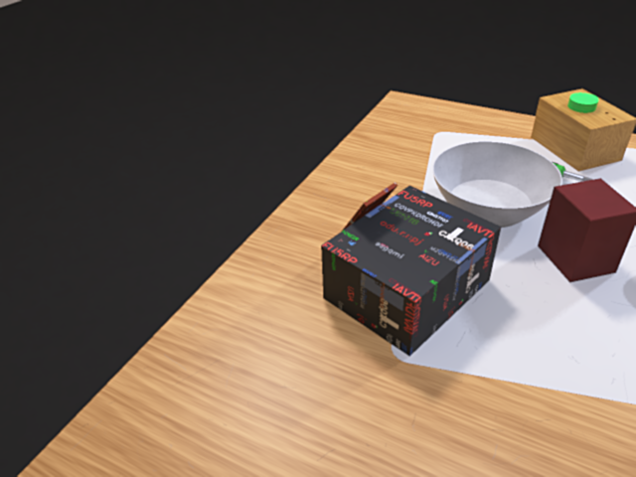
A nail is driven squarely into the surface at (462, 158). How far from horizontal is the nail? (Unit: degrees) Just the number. 28
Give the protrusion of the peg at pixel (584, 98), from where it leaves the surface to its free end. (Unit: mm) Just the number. 12
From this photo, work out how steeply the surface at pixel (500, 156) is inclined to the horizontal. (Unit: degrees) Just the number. 62
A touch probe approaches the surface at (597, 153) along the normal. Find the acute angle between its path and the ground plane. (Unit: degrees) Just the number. 0
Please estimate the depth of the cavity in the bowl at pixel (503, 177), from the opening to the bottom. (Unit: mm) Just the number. 40
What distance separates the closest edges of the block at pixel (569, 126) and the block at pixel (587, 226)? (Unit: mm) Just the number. 137
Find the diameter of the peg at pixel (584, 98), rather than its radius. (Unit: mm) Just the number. 34
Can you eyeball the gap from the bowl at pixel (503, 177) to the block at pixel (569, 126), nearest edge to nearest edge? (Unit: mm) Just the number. 76
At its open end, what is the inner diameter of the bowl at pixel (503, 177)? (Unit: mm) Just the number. 135
